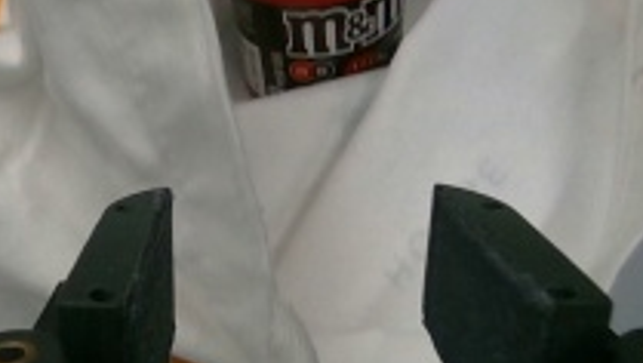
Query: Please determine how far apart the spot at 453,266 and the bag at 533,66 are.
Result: Approximately 15.4cm.
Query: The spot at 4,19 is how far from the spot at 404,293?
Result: Approximately 13.1cm.
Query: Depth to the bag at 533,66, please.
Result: Approximately 23.2cm.
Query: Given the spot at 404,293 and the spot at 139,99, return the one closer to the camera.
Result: The spot at 139,99.
